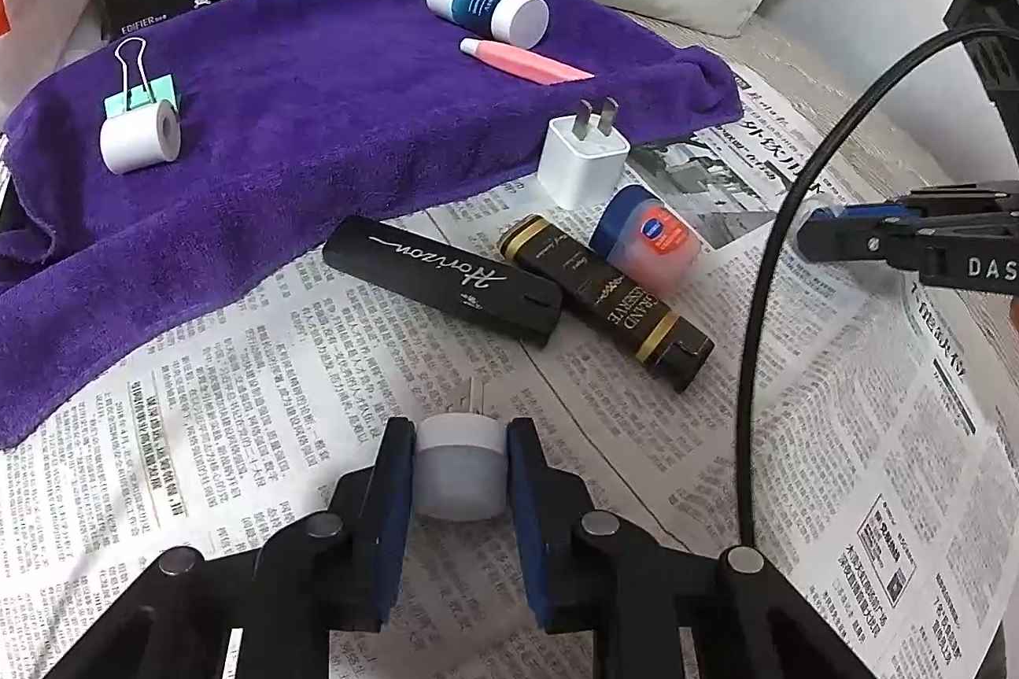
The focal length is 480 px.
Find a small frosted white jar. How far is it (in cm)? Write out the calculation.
Location: (460, 468)
Edge pixels: (415, 450), (506, 450)
Size in pixels = 506 − 415 = 91 px
Real size ≈ 2.0 cm
Depth = focal length × real size / size in pixels = 480 × 2.0 / 91 = 10.5 cm
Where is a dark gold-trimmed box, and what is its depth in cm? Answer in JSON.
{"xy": [608, 300], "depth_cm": 14.8}
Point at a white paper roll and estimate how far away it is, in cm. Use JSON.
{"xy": [140, 135], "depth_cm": 16.6}
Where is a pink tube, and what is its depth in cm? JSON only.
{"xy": [526, 60], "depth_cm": 22.9}
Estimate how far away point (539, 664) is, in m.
0.092
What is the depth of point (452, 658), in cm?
9.3
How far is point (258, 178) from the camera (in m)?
0.134
